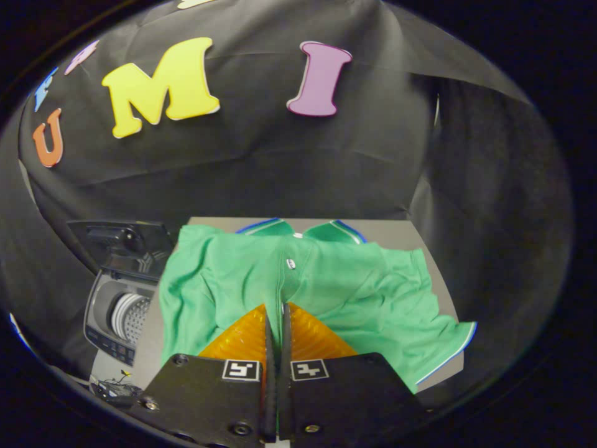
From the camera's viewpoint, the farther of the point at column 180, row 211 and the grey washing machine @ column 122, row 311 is the point at column 180, row 211.
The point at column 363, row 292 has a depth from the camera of 185 mm.
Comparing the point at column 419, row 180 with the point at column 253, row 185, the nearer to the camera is the point at column 419, row 180.
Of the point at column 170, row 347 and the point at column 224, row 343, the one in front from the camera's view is the point at column 224, row 343.
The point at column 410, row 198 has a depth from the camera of 598 mm.
